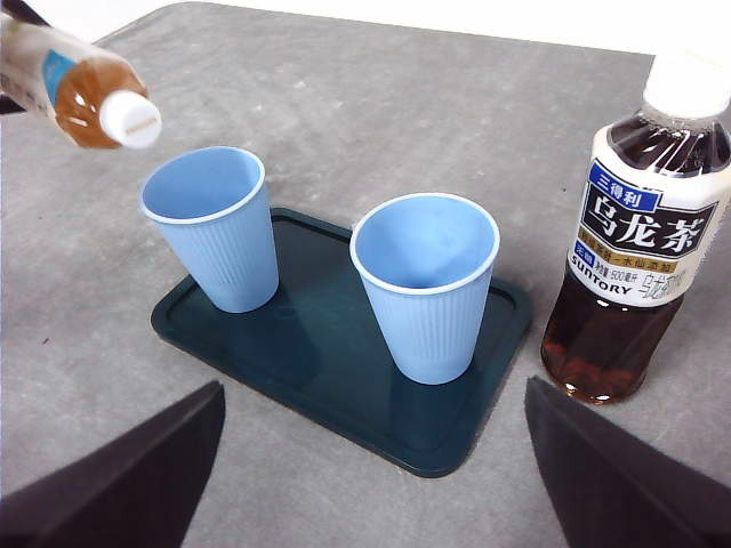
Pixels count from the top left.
Query: To center the gripper on the oolong bottle, go left or right?
Result: Right.
Query: How much more must the gripper move forward for its fingers to be level with the oolong bottle? Report lengths in centimetres.
Result: ~11.6 centimetres.
